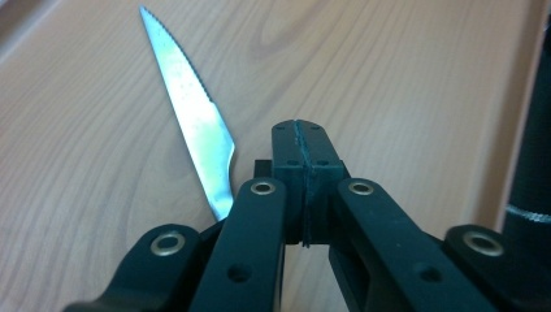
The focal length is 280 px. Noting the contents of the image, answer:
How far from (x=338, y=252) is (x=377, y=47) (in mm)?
134

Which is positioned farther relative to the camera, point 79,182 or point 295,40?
point 295,40

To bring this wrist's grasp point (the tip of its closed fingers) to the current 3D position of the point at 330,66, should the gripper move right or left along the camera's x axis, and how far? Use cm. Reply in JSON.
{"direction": "right", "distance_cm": 2.7}

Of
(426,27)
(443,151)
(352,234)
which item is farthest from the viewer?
(426,27)

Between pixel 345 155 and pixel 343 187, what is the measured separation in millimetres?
75

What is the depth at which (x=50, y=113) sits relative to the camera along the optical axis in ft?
0.458

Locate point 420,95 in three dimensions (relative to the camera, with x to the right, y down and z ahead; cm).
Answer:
(8.2, -3.5, 16.0)

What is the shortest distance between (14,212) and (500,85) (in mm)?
260

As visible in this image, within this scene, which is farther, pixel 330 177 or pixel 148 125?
pixel 148 125

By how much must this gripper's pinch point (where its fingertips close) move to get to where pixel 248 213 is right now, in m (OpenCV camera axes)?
(-0.011, 0.018, -0.042)

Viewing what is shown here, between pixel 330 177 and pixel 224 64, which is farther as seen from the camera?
pixel 224 64

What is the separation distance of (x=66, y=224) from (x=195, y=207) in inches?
2.24

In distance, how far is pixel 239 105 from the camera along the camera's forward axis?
15.0 cm

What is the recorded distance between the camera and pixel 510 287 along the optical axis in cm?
4.9

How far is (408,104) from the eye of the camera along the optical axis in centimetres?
15.8

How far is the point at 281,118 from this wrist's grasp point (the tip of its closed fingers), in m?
0.045

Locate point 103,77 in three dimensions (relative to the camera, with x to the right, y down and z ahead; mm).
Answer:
(-91, -42, 148)

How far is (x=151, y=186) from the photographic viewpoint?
0.441ft

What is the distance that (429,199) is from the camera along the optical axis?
14.3cm

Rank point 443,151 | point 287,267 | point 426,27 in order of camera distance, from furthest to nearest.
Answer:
point 426,27 > point 443,151 > point 287,267

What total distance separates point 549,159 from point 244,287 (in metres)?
0.197

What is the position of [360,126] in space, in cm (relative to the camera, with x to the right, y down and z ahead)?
(4.6, -1.6, 15.2)

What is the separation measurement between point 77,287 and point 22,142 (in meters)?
0.075

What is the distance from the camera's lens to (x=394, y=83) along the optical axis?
0.527 ft

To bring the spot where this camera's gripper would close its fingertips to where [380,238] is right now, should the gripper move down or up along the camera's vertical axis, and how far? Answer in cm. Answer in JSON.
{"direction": "down", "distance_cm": 2.1}

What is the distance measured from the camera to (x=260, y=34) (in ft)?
0.535

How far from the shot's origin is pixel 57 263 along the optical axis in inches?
4.77
